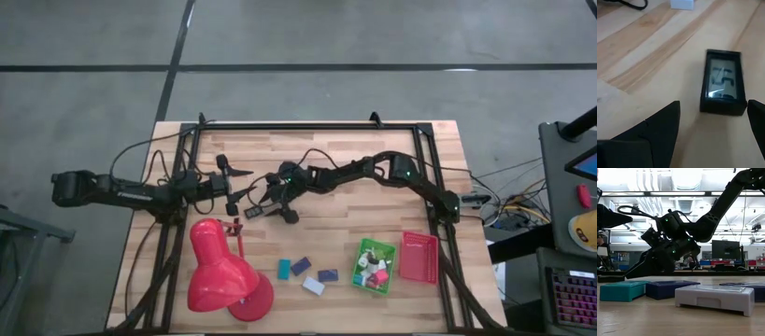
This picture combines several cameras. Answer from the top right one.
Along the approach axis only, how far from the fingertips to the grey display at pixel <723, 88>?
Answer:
1.4 cm
